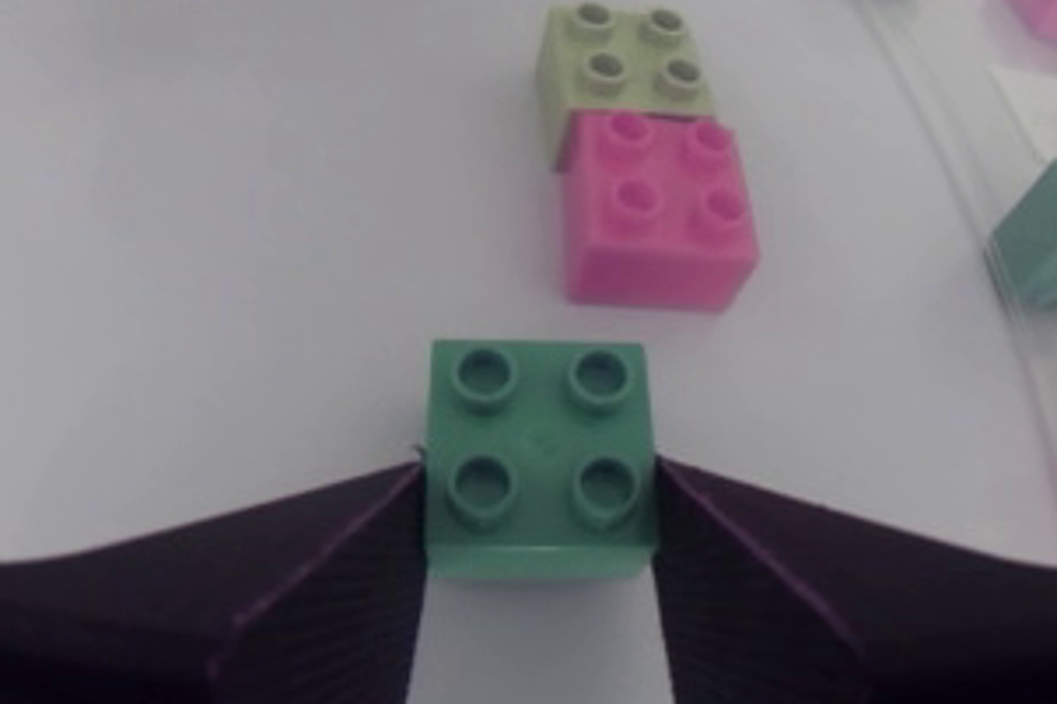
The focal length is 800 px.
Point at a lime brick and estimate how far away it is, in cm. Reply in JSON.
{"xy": [621, 57], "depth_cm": 15.6}
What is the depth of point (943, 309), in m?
0.164
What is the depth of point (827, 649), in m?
0.045
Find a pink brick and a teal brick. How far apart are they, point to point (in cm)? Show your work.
Pink brick: at (656, 208), depth ≈ 13.5 cm
Teal brick: at (544, 432), depth ≈ 10.6 cm
Gap across the image ≈ 3.8 cm
Depth gap = 13.5 - 10.6 = 2.9 cm
Total distance = √(gap across the image² + depth gap²) = √(3.8² + 2.9²) = 4.8 cm
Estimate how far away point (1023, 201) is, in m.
0.166
